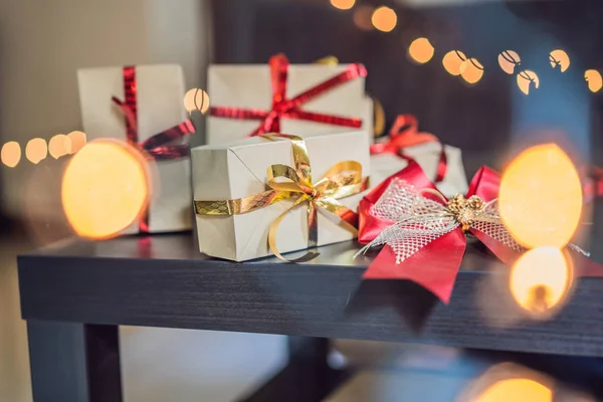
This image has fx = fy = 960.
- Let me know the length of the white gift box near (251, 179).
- 5.5 in
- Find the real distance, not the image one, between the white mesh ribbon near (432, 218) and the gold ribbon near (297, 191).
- 4.4 in
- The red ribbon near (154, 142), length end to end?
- 5.8 in
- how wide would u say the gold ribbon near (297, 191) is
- 5.5 in
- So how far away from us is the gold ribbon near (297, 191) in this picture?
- 30.1 in
